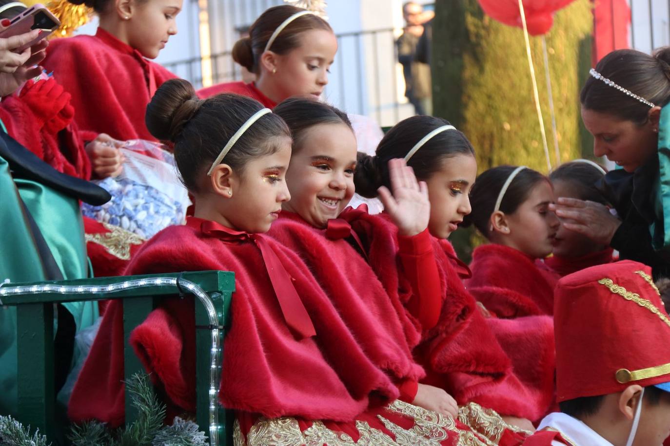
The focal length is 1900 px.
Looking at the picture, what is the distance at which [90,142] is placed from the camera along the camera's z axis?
7539 mm

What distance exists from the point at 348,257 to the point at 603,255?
2.59m

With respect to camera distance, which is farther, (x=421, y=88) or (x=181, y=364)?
(x=421, y=88)

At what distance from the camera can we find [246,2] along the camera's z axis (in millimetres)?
25577

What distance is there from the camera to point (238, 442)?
4.74m

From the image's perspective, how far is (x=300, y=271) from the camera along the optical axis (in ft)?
17.8

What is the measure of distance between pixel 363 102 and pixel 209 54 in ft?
8.83

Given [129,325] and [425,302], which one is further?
[425,302]

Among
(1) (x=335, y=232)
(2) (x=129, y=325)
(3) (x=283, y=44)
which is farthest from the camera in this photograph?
(3) (x=283, y=44)

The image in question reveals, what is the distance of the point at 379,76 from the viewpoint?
79.1ft

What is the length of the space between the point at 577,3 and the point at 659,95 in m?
10.4

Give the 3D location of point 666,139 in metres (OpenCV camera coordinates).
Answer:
(1.21, -0.31, 6.92)

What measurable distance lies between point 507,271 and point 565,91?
947cm

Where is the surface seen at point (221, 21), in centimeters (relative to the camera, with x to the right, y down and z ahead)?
(-154, -274, 2573)

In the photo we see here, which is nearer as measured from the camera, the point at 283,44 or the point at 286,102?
the point at 286,102

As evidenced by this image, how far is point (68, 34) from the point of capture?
29.0 feet

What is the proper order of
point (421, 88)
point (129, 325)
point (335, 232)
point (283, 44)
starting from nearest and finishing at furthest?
point (129, 325)
point (335, 232)
point (283, 44)
point (421, 88)

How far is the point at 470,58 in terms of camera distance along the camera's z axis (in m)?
17.0

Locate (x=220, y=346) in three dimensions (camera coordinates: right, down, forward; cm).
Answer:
(-27, 30, 454)

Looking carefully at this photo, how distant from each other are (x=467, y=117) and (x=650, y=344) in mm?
12599

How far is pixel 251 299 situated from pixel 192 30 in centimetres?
2109

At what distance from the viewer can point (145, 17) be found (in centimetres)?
829

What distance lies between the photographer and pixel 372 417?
5.31m
